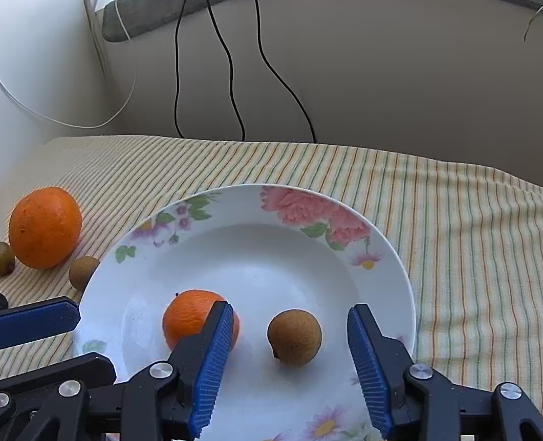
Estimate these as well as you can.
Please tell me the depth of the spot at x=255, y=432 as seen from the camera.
11.0 centimetres.
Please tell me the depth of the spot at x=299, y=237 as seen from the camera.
18.9 centimetres.
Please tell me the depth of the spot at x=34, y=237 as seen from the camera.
18.8 centimetres.
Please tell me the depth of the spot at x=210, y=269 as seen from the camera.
19.3 centimetres.
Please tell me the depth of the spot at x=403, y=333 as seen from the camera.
12.1 centimetres.
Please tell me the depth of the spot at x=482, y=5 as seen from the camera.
24.4 centimetres.
